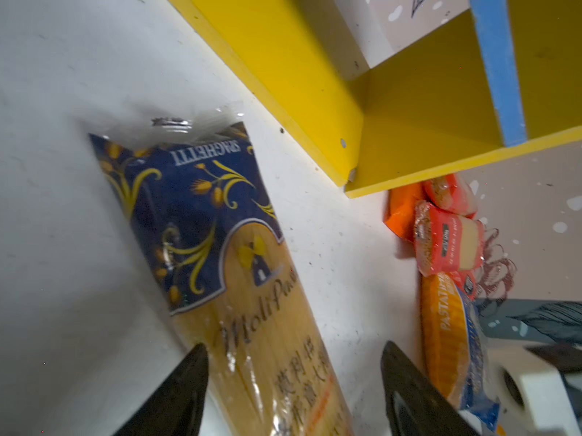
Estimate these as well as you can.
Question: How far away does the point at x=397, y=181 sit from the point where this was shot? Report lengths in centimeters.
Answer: 22 cm

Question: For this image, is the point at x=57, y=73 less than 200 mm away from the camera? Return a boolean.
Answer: true

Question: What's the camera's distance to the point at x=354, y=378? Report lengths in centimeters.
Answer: 22 cm

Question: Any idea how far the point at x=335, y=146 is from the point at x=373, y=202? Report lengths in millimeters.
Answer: 105 mm

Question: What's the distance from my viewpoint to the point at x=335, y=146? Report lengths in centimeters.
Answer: 24 cm

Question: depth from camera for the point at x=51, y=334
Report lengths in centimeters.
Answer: 9 cm

